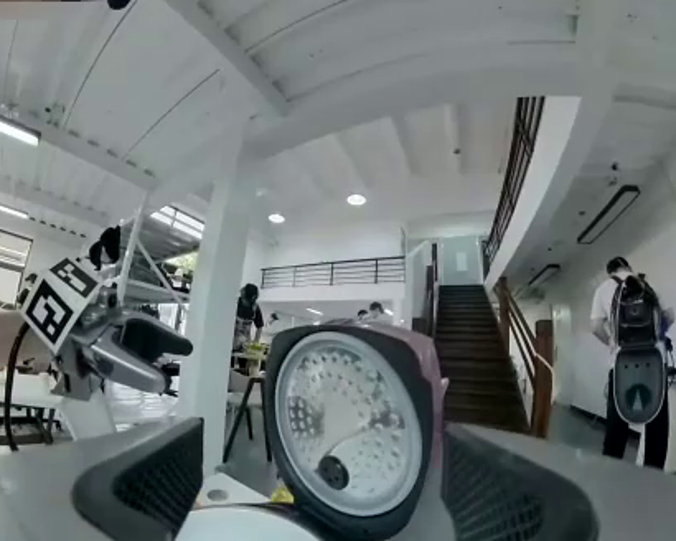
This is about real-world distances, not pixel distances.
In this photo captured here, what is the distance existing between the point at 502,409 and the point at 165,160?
480.4 cm

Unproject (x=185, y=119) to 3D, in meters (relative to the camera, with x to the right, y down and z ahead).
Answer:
(-1.258, -1.325, 1.757)

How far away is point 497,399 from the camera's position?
8.711 feet

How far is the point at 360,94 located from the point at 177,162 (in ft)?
6.65

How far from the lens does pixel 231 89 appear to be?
1543mm

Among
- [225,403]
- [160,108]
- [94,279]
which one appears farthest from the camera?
[160,108]

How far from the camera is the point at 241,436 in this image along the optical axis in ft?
5.96

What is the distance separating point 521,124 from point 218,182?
3364 mm

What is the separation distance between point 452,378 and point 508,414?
973 millimetres

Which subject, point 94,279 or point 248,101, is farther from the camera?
point 248,101

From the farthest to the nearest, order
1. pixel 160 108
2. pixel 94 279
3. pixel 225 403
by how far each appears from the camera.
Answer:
pixel 160 108, pixel 225 403, pixel 94 279

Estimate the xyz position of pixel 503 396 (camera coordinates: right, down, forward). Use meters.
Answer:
(2.186, 1.564, 2.659)

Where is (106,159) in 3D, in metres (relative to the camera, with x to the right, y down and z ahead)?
(-2.385, -1.263, 1.915)

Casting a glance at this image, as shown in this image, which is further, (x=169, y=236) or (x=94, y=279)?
(x=169, y=236)

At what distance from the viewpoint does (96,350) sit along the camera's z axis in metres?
0.18

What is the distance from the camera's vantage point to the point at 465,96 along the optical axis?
4.171 feet

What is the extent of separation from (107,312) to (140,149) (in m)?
2.79

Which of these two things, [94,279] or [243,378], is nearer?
[94,279]

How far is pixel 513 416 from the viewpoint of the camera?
2.31 m

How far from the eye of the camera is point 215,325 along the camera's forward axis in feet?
4.60

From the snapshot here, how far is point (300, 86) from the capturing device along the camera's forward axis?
5.115ft

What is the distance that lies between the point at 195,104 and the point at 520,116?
3.46 m

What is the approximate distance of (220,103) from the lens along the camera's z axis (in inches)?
64.76
